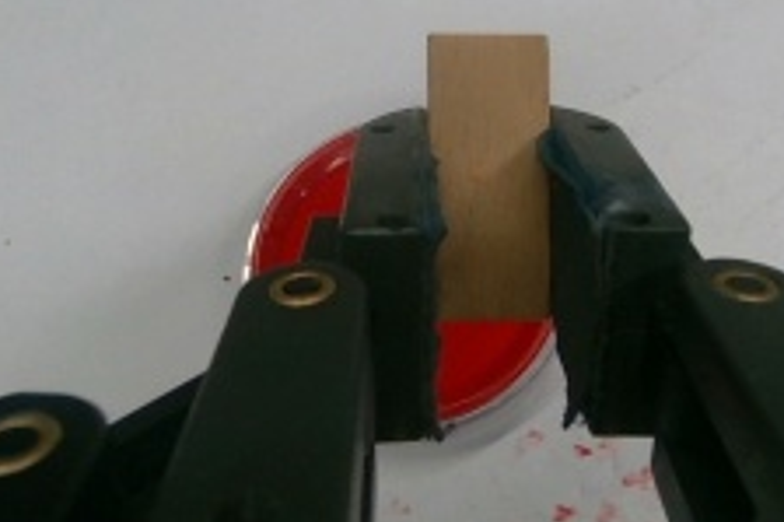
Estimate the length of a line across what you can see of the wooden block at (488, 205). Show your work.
Actual span ~ 3.8 cm
Endpoints: (488, 36), (488, 317)
Apparent span = 317 - 36 = 281 px
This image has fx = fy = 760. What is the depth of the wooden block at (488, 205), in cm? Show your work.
Depth = focal length * actual span / apparent span = 760 * 3.8 / 281 = 10.3 cm
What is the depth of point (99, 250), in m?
0.199
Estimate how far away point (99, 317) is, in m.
0.193
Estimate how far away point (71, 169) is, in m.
0.207
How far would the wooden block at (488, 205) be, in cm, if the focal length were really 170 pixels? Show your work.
Depth = focal length * actual span / apparent span = 170 * 3.8 / 281 = 2.3 cm
